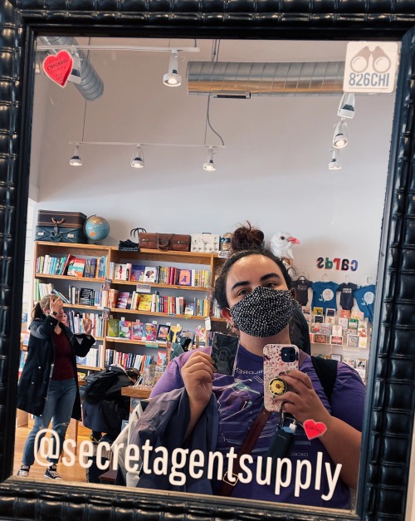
depth reading for the smartphone near (276, 372)	1.4 metres
